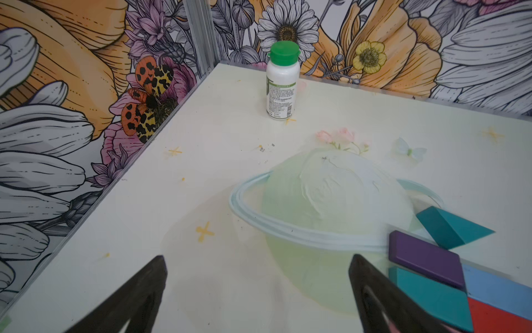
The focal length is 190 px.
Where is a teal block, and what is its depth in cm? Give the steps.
Position in the image: (453, 231)
Endpoints: (445, 248), (458, 216)
Apparent span = √((458 - 445)² + (248 - 216)²) = 35 px
Physical span ≈ 3.6 cm
Depth = focal length × physical span / apparent span = 190 × 3.6 / 35 = 19.5 cm
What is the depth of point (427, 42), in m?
0.316
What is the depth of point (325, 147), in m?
0.299
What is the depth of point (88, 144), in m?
0.259
